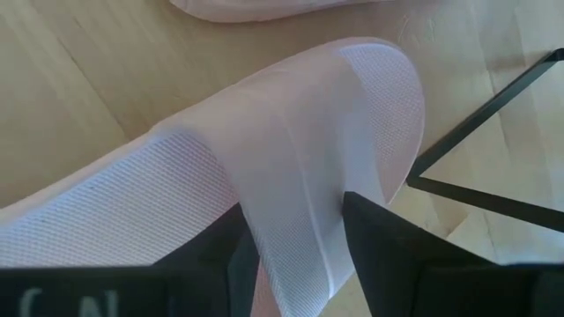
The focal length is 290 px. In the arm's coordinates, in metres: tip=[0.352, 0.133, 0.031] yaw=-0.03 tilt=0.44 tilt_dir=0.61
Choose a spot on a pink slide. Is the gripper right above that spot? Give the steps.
Pink slide: at (302, 136)
Spot straight below the gripper: (310, 206)
Error right in the picture: about -0.004 m
Error up in the picture: about 0.026 m
Picture right, in the arm's axes = (cos(yaw), sin(yaw)) = (cos(-0.03), sin(-0.03)) = (1.000, -0.030)
Picture up, in the arm's axes = (-sin(yaw), cos(yaw)) = (0.030, 1.000)
Move = error right * picture right + error up * picture up = -0.004 * (1.000, -0.030) + 0.026 * (0.030, 1.000) = (-0.003, 0.026) m
Target = tip + move = (0.352, 0.133) + (-0.003, 0.026) = (0.349, 0.159) m
Length of the move = sqrt((-0.003)^2 + 0.026^2) = 0.026 m
Lined up (within 0.02 m)? 0.026 >= 0.02, so no
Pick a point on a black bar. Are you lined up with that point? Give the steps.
Black bar: at (427, 158)
Spot straight below the gripper: (310, 206)
Error right in the picture: about 0.115 m
Error up in the picture: about 0.007 m
Picture right, in the arm's axes = (cos(yaw), sin(yaw)) = (cos(-0.03), sin(-0.03)) = (1.000, -0.030)
Picture up, in the arm's axes = (-sin(yaw), cos(yaw)) = (0.030, 1.000)
Move = error right * picture right + error up * picture up = 0.115 * (1.000, -0.030) + 0.007 * (0.030, 1.000) = (0.115, 0.004) m
Target = tip + move = (0.352, 0.133) + (0.115, 0.004) = (0.467, 0.137) m
Length of the move = sqrt(0.115^2 + 0.004^2) = 0.115 m
Lined up (within 0.02 m)? 0.115 >= 0.02, so no
